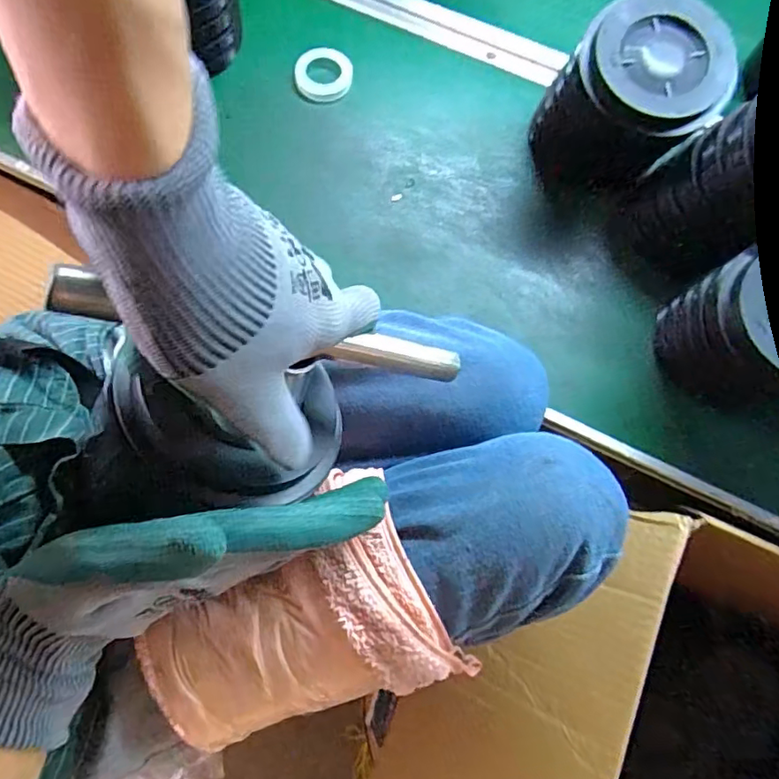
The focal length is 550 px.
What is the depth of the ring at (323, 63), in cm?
56.9
